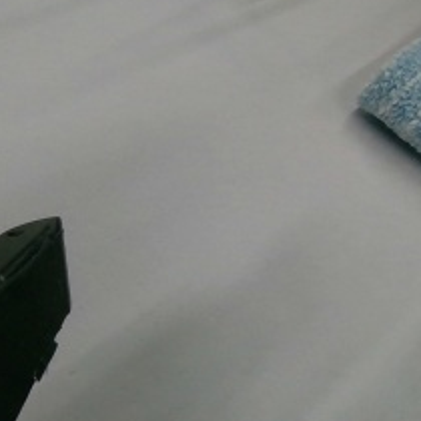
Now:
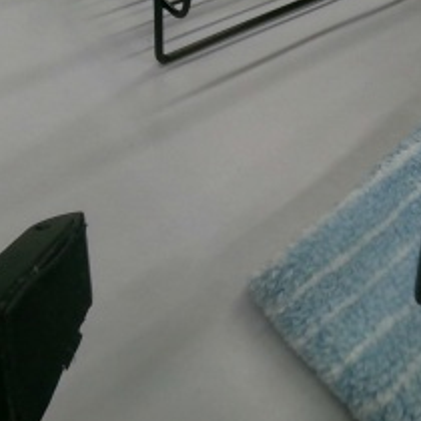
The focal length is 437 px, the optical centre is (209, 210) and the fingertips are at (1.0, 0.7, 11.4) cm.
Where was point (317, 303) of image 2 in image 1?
out of view
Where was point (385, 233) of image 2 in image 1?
out of view
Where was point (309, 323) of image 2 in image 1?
[420, 107]
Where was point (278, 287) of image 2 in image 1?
[391, 85]
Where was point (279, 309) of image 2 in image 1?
[393, 102]
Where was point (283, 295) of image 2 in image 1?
[395, 90]
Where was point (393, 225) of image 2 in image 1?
out of view
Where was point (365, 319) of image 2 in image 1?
out of view
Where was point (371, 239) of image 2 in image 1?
out of view
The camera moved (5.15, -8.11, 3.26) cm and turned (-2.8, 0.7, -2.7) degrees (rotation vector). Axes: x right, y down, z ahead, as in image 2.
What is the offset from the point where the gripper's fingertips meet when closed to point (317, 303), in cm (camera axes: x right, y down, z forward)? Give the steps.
Match in image 1: out of view, so can't triangulate
Estimated depth ~ 13.8 cm
Right of the camera = (x - centre x) * depth / focal length = (317 - 209) * 13.8 / 437 = 3.4 cm
Down from the camera = (y - centre y) * depth / focal length = (303 - 210) * 13.8 / 437 = 2.9 cm
From the fingertips = (right, down, depth) - fingertips = (3.4, 2.9, 13.8) - (1.0, 0.7, 11.4) = (2.4, 2.2, 2.4) cm
Between the fingers? no
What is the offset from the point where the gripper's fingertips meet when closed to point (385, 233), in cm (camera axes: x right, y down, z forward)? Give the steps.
Match in image 1: out of view, so can't triangulate
Estimated depth ~ 15.6 cm
Right of the camera = (x - centre x) * depth / focal length = (385 - 209) * 15.6 / 437 = 6.3 cm
Down from the camera = (y - centre y) * depth / focal length = (233 - 210) * 15.6 / 437 = 0.8 cm
From the fingertips = (right, down, depth) - fingertips = (6.3, 0.8, 15.6) - (1.0, 0.7, 11.4) = (5.3, 0.1, 4.2) cm
Between the fingers? no
